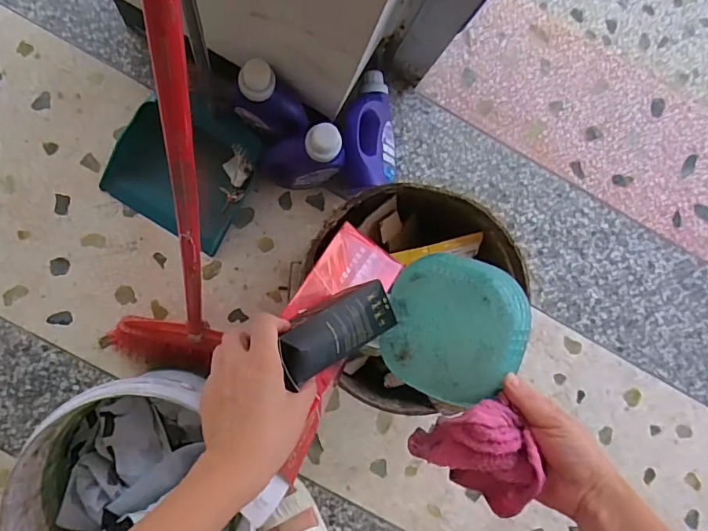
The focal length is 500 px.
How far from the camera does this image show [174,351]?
0.844m

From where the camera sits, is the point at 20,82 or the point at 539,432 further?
the point at 20,82

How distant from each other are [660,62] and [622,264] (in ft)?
1.487

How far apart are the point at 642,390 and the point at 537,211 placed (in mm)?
428

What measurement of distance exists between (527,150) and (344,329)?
2.489 feet

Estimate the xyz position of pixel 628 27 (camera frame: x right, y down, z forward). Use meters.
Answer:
(0.584, -0.510, 1.137)

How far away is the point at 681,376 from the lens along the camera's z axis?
1.111 m

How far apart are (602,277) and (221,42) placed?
2.819ft

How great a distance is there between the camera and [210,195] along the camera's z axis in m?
0.899

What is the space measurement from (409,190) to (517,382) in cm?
29.7

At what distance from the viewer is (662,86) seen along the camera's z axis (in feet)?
3.689

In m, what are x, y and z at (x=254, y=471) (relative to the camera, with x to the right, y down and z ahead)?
(-0.068, 0.141, 0.337)

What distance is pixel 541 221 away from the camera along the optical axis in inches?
41.45

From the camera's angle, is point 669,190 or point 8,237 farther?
point 669,190

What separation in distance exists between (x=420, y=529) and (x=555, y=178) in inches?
29.22

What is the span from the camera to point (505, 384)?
465mm

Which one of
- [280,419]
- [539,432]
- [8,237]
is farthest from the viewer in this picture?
[8,237]

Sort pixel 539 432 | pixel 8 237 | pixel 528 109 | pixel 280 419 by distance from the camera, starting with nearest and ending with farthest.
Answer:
pixel 280 419
pixel 539 432
pixel 8 237
pixel 528 109

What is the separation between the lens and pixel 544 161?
3.483 ft

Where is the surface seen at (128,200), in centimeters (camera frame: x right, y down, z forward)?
(-41.7, -12.0, 89.1)

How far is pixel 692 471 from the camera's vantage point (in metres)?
1.107

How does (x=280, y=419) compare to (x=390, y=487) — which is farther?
(x=390, y=487)

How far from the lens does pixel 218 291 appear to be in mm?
914
